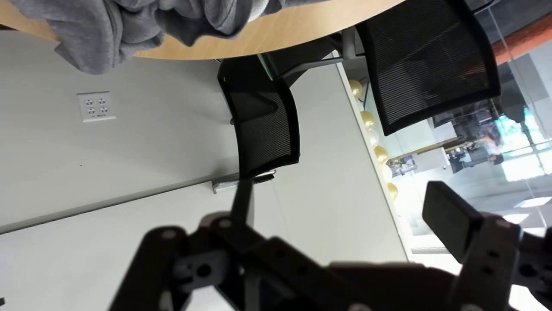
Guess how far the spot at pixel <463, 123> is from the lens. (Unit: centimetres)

347 centimetres

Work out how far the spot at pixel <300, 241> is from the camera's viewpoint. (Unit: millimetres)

1593 millimetres

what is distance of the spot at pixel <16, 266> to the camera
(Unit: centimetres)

106 centimetres

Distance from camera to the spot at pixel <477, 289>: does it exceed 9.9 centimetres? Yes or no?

no

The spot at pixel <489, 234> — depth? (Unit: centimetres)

10 centimetres

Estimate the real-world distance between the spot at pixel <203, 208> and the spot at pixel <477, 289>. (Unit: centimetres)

143 centimetres

